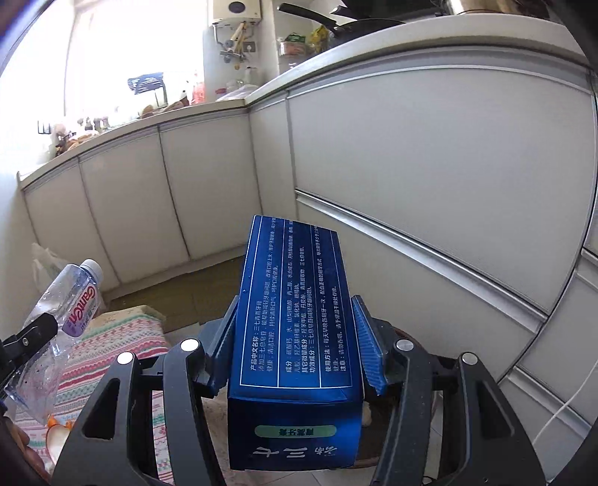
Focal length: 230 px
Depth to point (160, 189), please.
about 84.2 cm
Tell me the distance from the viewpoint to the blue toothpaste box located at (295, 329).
about 9.7 cm
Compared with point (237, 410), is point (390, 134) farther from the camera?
yep
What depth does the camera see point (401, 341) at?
about 7.7 cm
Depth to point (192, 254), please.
about 103.1 cm
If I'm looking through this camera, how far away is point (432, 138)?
about 27.5 cm
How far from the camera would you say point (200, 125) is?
about 82.2 cm
